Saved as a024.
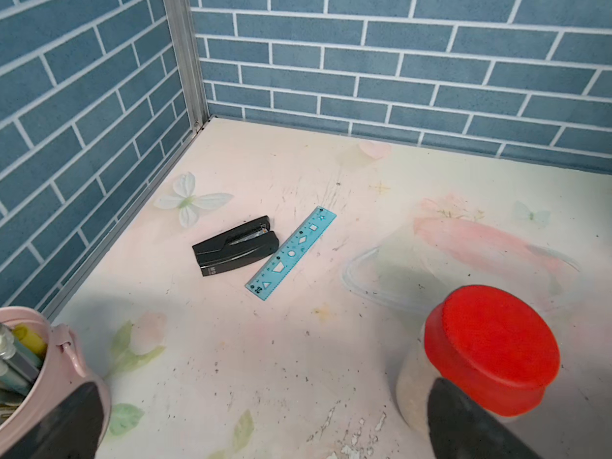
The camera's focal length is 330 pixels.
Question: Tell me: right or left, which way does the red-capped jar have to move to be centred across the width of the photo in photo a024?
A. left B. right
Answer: A

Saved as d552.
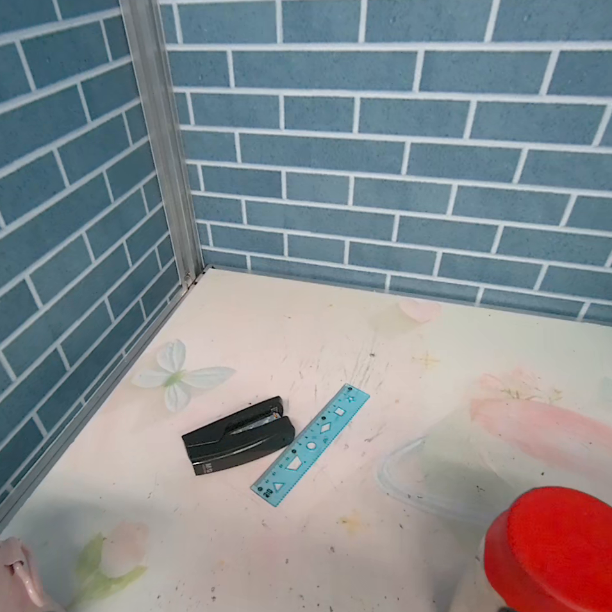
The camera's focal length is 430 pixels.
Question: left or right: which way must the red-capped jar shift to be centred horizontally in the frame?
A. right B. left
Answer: B

